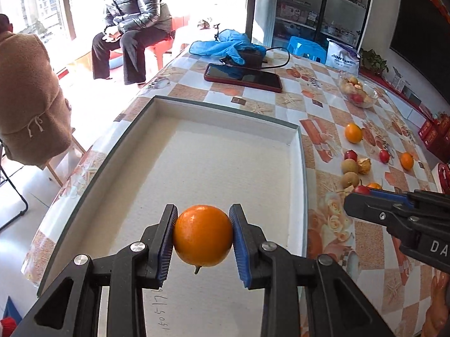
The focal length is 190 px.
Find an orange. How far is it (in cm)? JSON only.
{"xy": [203, 235], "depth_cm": 9.0}
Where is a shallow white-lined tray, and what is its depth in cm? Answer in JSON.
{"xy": [183, 153], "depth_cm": 23.9}
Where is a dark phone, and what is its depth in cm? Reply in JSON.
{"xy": [225, 74], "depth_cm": 36.7}
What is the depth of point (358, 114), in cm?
33.3
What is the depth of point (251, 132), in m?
0.262
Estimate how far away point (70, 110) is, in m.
0.720
